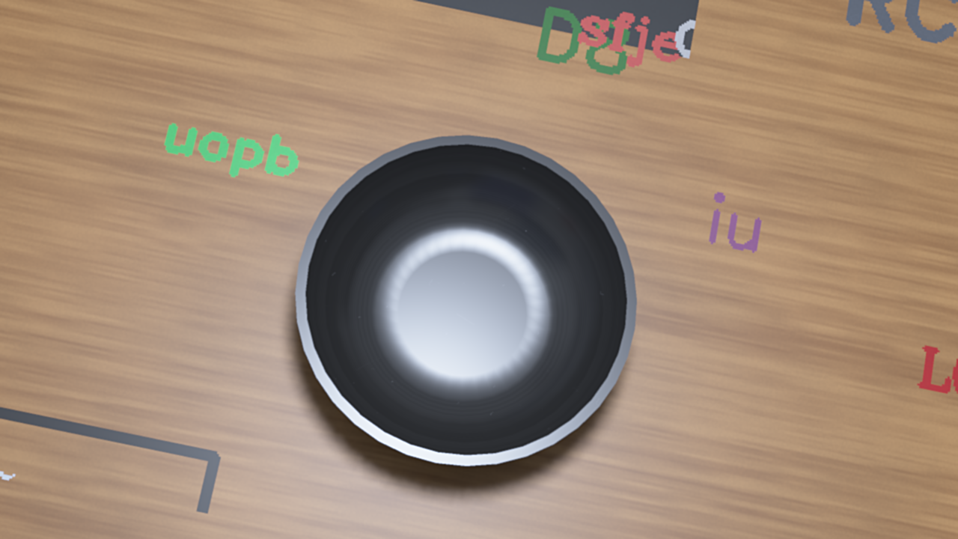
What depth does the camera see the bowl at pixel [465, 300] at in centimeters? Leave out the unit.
65

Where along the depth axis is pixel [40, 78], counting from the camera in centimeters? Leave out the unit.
67

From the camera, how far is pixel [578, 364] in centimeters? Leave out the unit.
64

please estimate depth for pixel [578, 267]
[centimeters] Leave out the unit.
65

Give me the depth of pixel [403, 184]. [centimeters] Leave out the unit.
65

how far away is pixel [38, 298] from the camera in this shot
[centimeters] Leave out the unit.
65

